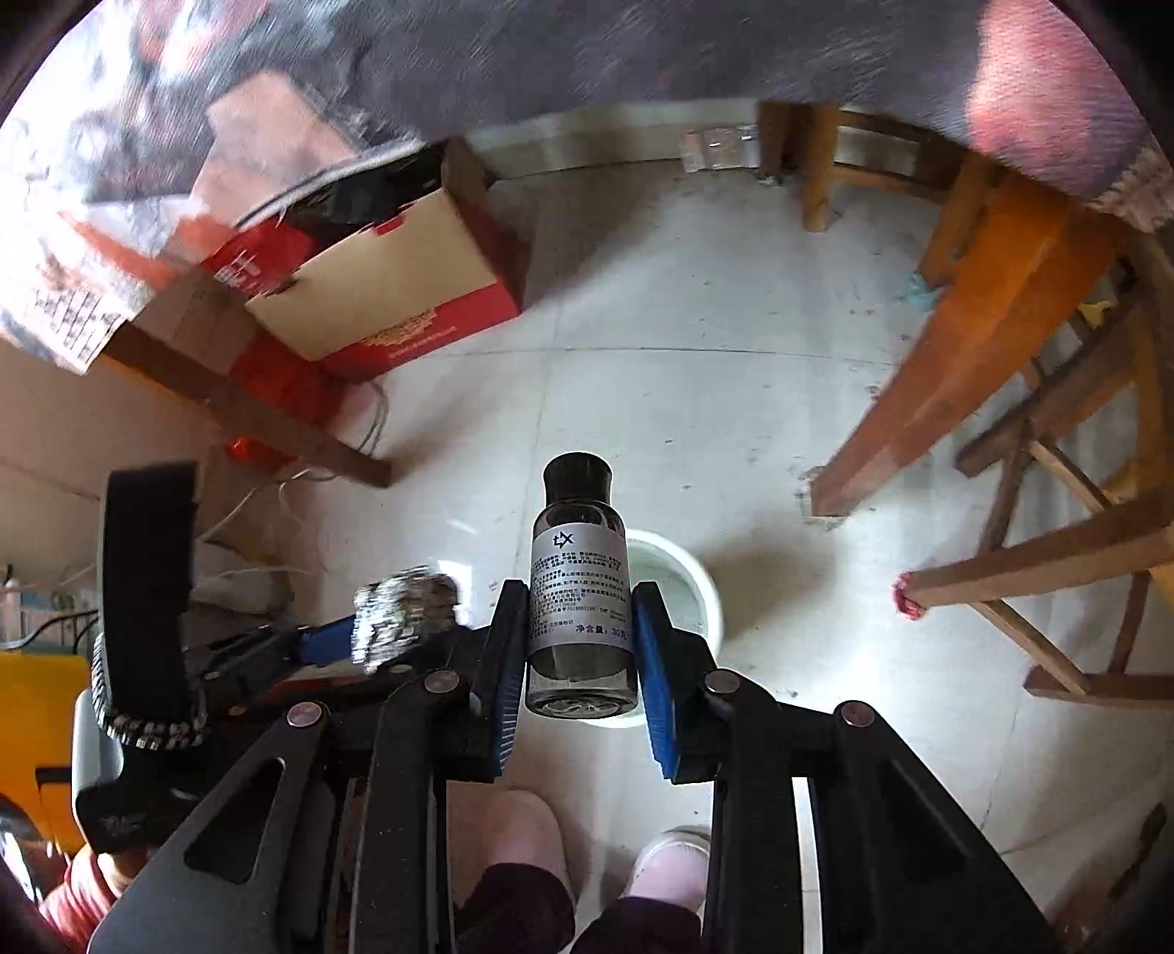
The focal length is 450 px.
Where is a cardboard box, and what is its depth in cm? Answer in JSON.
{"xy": [425, 279], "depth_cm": 57.6}
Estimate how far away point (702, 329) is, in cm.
62.3
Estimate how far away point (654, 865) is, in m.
0.423
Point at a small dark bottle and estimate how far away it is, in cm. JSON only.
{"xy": [580, 647], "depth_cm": 9.4}
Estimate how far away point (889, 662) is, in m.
0.436
